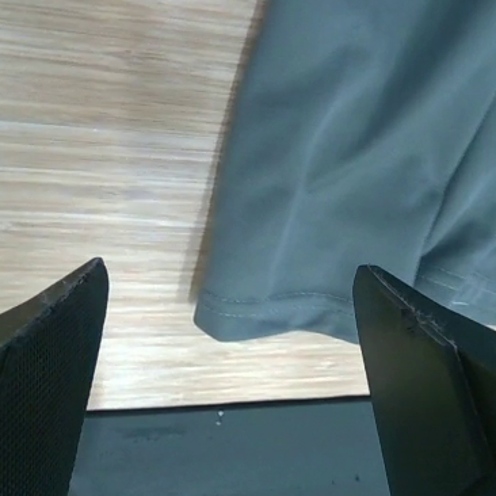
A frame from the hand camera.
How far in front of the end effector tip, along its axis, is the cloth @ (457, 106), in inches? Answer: 3.3 inches.
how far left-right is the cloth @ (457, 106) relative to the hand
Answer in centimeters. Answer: Right 8.7 centimeters.
